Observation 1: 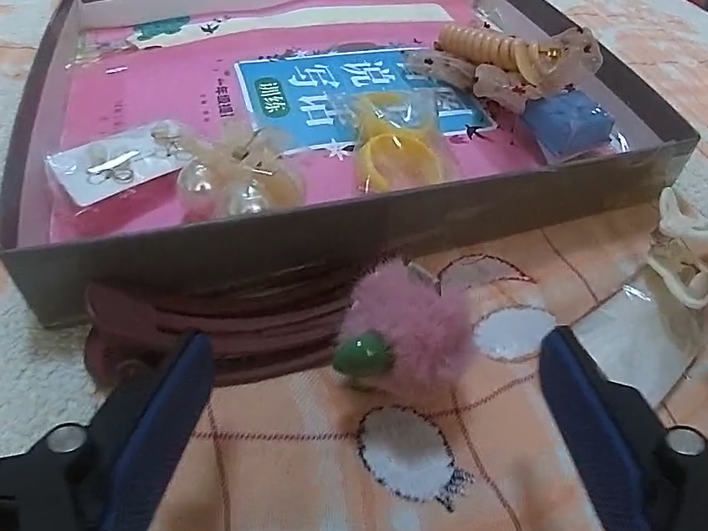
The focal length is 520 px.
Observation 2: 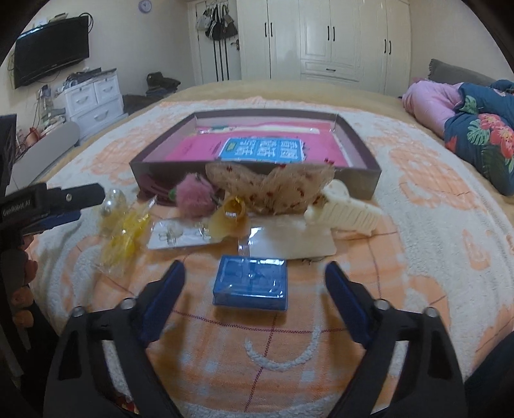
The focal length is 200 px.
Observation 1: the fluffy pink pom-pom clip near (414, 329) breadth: 35 mm.
